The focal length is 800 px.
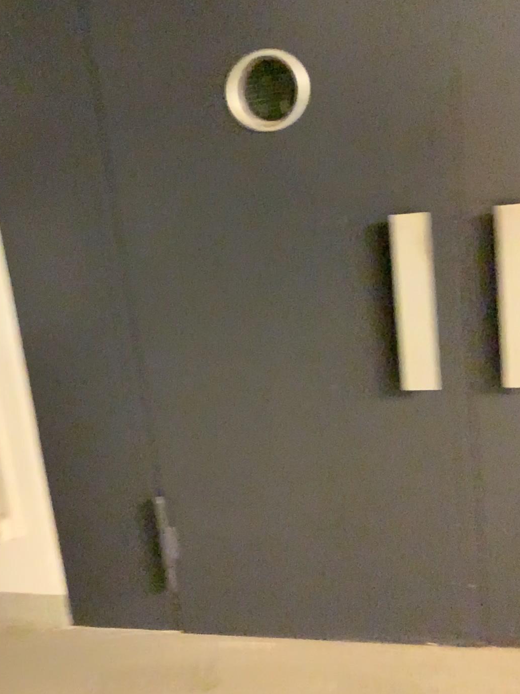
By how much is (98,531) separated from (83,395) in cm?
43

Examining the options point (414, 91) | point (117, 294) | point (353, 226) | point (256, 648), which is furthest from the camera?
point (256, 648)

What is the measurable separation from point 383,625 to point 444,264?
41.4 inches

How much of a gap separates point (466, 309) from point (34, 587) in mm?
1592

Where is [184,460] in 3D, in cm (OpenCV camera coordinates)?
(-21, 32, 229)

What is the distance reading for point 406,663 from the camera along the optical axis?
223 cm

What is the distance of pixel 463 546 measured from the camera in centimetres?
220

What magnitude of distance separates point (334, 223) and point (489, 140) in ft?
1.35

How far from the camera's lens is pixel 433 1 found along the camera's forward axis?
5.83 ft

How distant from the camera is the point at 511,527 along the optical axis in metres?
2.16

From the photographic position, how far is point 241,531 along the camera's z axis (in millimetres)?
2327

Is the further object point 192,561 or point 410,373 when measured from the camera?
point 192,561

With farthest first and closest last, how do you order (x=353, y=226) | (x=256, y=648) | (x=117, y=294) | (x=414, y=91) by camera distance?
(x=256, y=648), (x=117, y=294), (x=353, y=226), (x=414, y=91)

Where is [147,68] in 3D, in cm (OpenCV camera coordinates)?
(-28, -70, 196)

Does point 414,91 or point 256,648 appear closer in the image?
point 414,91

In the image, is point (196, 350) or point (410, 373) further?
point (196, 350)

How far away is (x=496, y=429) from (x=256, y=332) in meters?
0.66

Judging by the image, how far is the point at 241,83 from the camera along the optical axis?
1927mm

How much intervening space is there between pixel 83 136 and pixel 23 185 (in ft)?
0.75

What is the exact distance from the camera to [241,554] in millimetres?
2353

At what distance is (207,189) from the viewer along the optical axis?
2030mm

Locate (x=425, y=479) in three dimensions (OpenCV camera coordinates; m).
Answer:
(0.44, 0.35, 2.16)

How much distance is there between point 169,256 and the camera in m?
2.11
